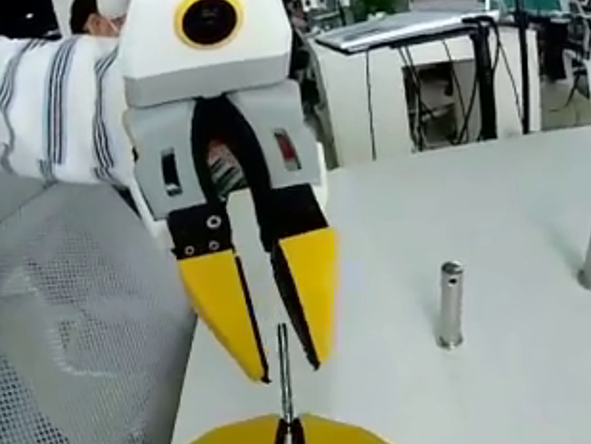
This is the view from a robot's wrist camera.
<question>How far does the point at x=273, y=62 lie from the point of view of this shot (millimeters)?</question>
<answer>173 millimeters</answer>
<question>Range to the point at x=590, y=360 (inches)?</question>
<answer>8.0 inches</answer>
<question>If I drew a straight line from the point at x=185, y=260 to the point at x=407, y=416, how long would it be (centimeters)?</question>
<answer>16.4 centimeters</answer>
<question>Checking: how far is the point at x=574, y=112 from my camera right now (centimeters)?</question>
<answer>220.0 centimeters</answer>
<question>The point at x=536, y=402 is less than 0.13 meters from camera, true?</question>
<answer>No</answer>
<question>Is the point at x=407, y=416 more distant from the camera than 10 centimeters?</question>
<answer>Yes</answer>
